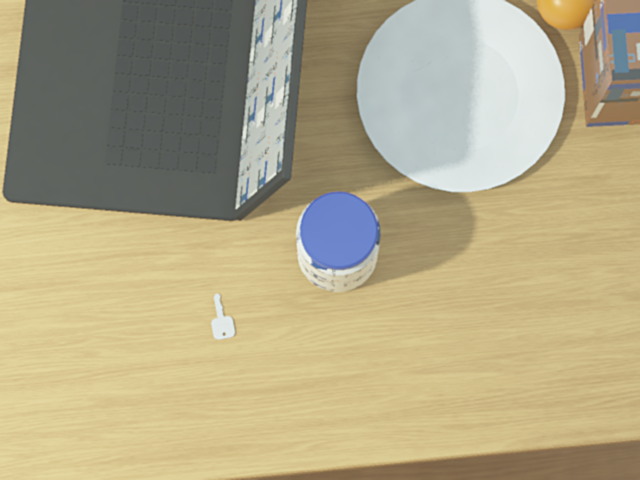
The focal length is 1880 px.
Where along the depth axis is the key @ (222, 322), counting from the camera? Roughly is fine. Around 187 centimeters.
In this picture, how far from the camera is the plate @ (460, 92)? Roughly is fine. Around 192 centimeters.
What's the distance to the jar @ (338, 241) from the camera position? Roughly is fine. Somewhere near 176 centimeters.
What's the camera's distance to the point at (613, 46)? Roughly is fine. Roughly 175 centimeters from the viewpoint.
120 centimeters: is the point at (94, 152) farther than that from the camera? Yep
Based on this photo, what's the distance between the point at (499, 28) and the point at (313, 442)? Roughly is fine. Just about 46 centimeters.
